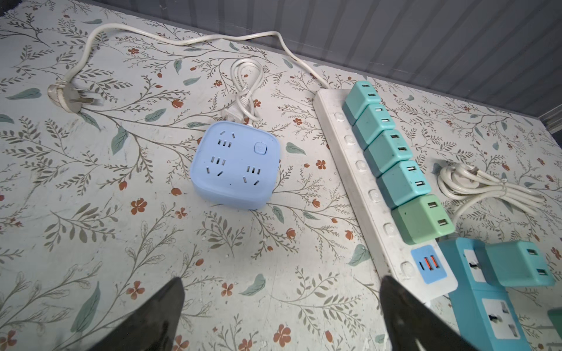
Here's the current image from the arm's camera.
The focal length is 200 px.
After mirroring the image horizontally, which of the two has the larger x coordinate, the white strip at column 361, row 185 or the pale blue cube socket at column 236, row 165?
the pale blue cube socket
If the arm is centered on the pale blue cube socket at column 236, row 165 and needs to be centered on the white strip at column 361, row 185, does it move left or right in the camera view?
right
